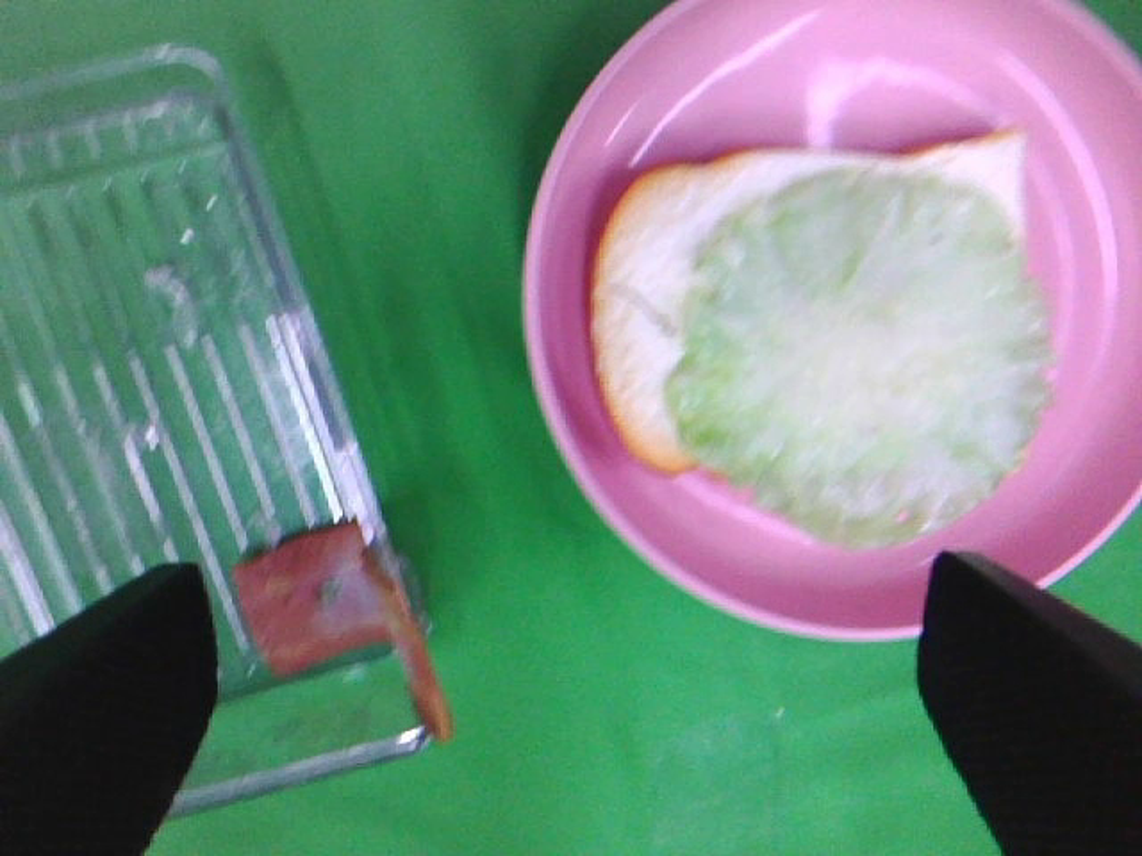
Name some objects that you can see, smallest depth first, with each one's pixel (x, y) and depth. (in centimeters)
1. bread slice: [643, 277], 24.8 cm
2. pink bowl: [702, 77], 25.4 cm
3. green lettuce slice: [868, 353], 25.6 cm
4. clear plastic tray: [168, 389], 26.4 cm
5. reddish brown piece: [309, 600], 27.5 cm

